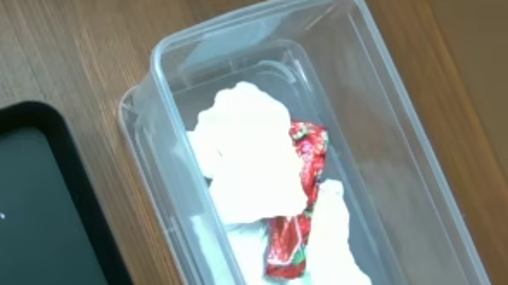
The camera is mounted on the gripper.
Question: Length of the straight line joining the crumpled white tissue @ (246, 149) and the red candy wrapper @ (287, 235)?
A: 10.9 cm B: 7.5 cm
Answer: B

